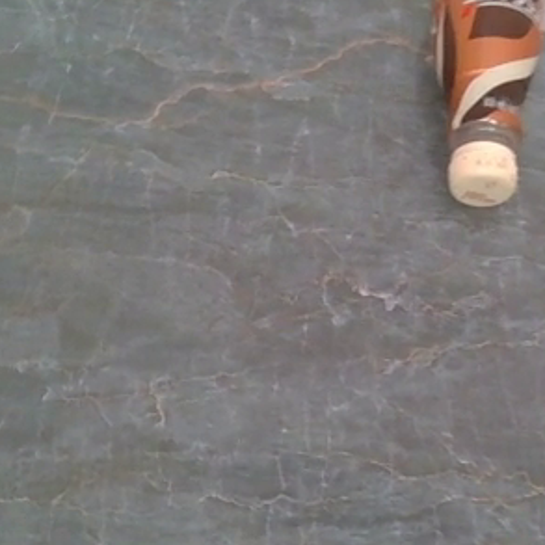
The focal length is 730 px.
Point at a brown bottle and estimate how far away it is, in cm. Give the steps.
Position in the image: (490, 47)
Endpoints: (434, 55), (540, 55)
Apparent size = 540 − 434 = 106 px
Physical size ≈ 5.3 cm
Depth = focal length × physical size ÷ apparent size = 730 × 5.3 ÷ 106 = 36.5 cm
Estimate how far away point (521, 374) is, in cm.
32.1
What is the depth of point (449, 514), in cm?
28.8
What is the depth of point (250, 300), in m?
0.327
